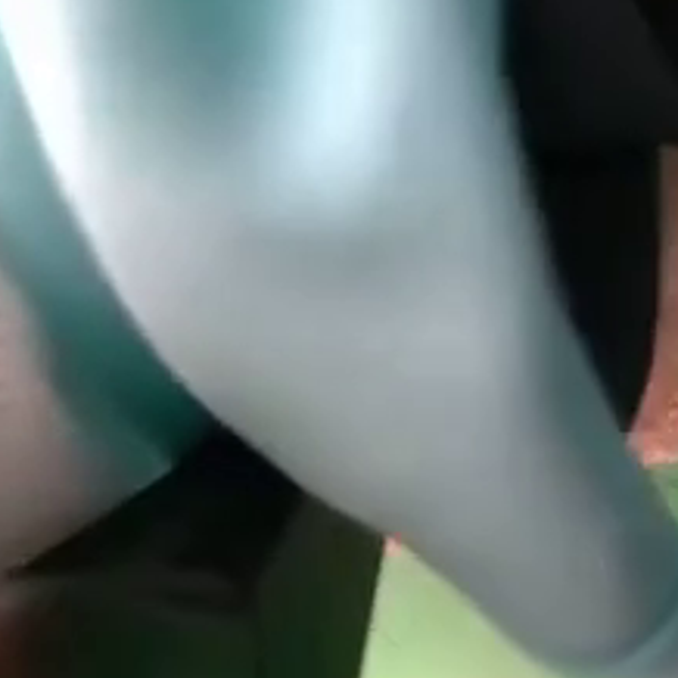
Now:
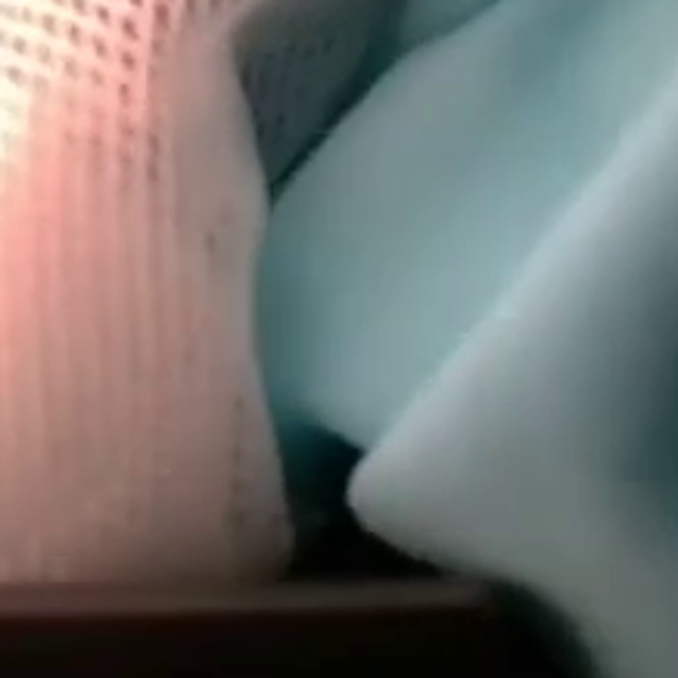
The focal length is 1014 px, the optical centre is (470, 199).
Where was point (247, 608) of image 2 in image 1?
on the gripper
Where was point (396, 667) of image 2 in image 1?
on the gripper
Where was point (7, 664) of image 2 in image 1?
on the gripper
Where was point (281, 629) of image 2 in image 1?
on the gripper
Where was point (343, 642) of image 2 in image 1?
on the gripper
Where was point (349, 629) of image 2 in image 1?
on the gripper
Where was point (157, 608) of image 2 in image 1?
on the gripper
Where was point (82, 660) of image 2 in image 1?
on the gripper
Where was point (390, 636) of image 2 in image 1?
on the gripper
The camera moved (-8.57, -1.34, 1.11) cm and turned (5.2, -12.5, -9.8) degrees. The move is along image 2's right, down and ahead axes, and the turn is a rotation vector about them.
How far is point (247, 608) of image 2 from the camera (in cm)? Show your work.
Same point in image 1: it moves with the camera, so can't triangulate
Depth by eye ≈ 3.5 cm
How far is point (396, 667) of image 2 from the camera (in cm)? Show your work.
Same point in image 1: it moves with the camera, so can't triangulate
Depth by eye ≈ 3.5 cm
